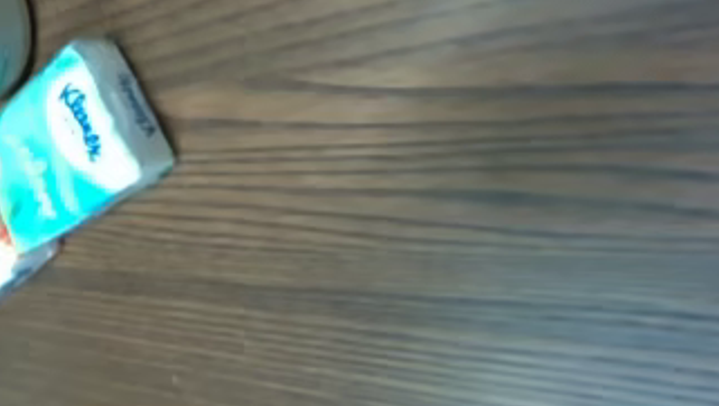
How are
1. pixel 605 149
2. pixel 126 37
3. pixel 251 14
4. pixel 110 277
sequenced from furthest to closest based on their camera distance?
1. pixel 110 277
2. pixel 126 37
3. pixel 251 14
4. pixel 605 149

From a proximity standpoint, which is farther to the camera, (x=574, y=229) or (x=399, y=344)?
(x=399, y=344)

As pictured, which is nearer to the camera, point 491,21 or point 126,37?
point 491,21

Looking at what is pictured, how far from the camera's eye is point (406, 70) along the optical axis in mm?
218

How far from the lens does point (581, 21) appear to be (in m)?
0.197

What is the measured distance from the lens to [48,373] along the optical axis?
324mm

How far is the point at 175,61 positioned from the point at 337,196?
0.240 ft

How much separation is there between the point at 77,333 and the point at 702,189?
0.243m

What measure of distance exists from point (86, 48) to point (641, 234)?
0.586ft

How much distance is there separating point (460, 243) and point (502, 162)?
28mm

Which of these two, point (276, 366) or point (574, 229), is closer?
point (574, 229)

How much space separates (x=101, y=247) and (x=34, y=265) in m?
0.030

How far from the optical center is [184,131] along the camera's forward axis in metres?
0.253

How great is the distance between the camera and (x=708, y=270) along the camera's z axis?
20.5 cm

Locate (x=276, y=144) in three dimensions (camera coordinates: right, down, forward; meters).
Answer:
(-0.028, -0.019, 0.241)

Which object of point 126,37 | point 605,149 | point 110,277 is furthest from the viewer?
point 110,277

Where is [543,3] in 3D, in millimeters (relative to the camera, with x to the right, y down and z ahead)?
(47, -52, 199)

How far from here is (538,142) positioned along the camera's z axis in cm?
21.0

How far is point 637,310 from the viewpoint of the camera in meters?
0.215

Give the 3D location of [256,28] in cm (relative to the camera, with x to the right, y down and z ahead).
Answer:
(-3.3, -5.6, 23.1)

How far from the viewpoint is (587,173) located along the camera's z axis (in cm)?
20.8

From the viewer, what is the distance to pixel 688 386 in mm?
216

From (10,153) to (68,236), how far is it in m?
0.053
